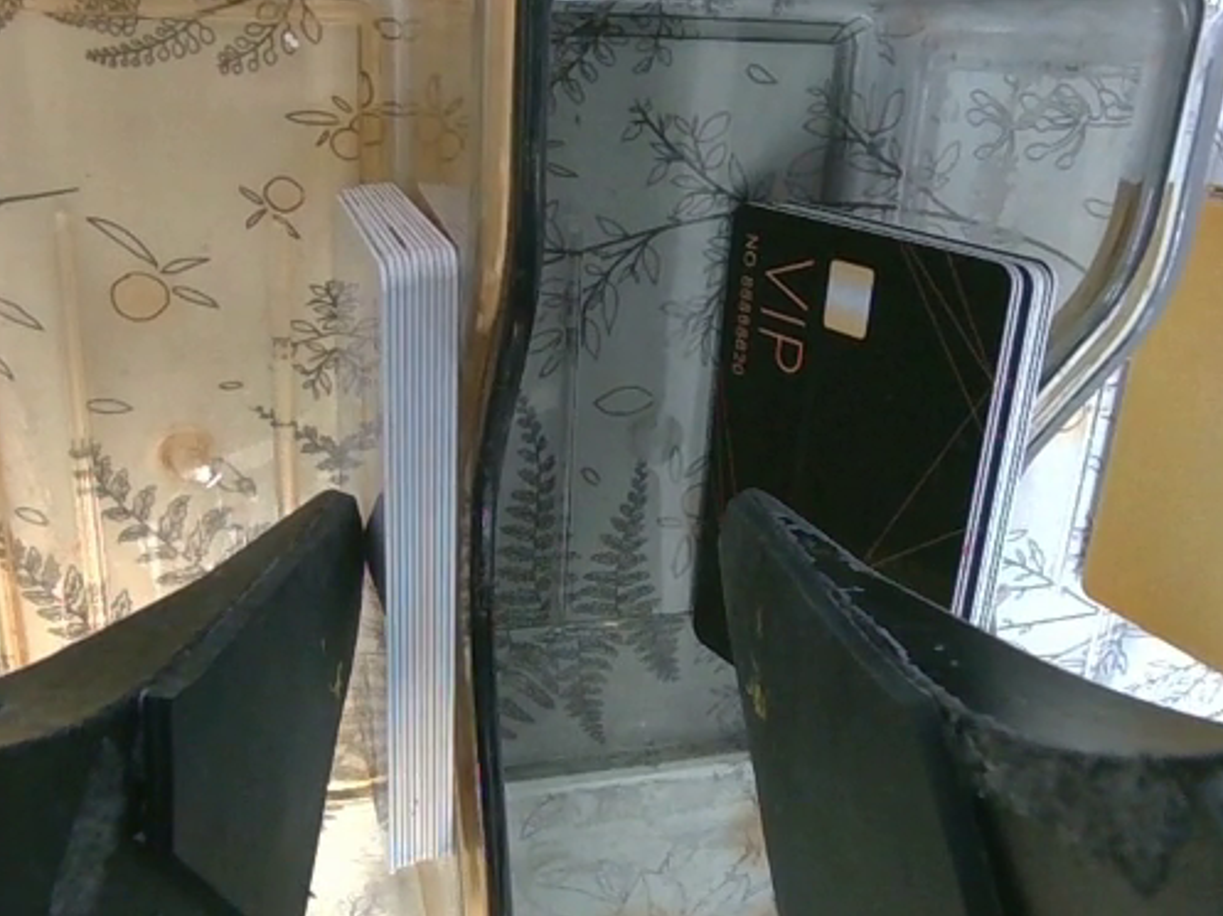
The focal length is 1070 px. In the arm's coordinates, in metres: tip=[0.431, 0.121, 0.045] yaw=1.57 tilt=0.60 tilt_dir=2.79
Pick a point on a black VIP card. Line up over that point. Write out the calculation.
Black VIP card: at (872, 318)
Spot straight below the gripper: (492, 419)
Offset right in the picture: about 0.053 m
Offset up in the picture: about 0.023 m
Picture right, in the arm's axes = (cos(yaw), sin(yaw)) = (cos(1.57), sin(1.57)) = (0.001, 1.000)
Picture up, in the arm's axes = (-sin(yaw), cos(yaw)) = (-1.000, 0.001)
Move = offset right * picture right + offset up * picture up = 0.053 * (0.001, 1.000) + 0.023 * (-1.000, 0.001) = (-0.023, 0.053) m
New position = tip + move = (0.431, 0.121) + (-0.023, 0.053) = (0.408, 0.174) m
Distance to move = sqrt((-0.023)^2 + 0.053^2) = 0.058 m
Lined up before the move (within 0.02 m)? 0.058 >= 0.02, so no
